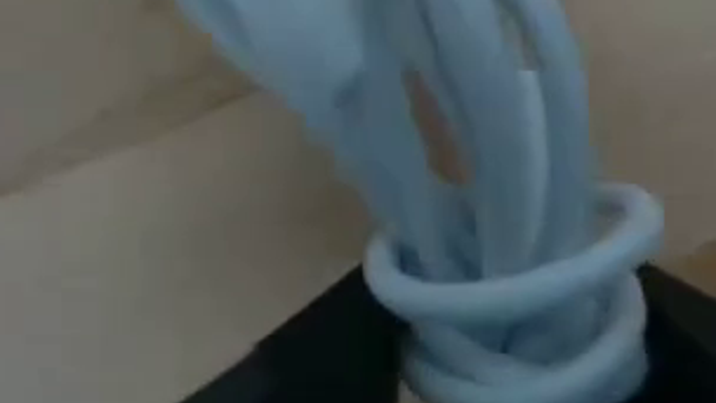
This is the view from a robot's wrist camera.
Am I right that point <283, 239> is closer to the camera than point <535, 300>, or not? Reply YES or NO.
NO.
Which of the two, point <559, 331> or point <156, 5>, is further from the camera?
point <156, 5>
How much distance separates the camera from point <566, 328>? Report lengths in cm. Roughly is fine.
8
Order point <279, 74> and point <130, 342> by distance to the camera: which is closest?
point <279, 74>
How far do you reckon point <156, 5> is from point <559, 331>? Report lengths in cm. Roughly is fine.
7
how far is point <279, 74> from point <283, 239> in real life
Report lengths in cm. Roughly is fine.
3
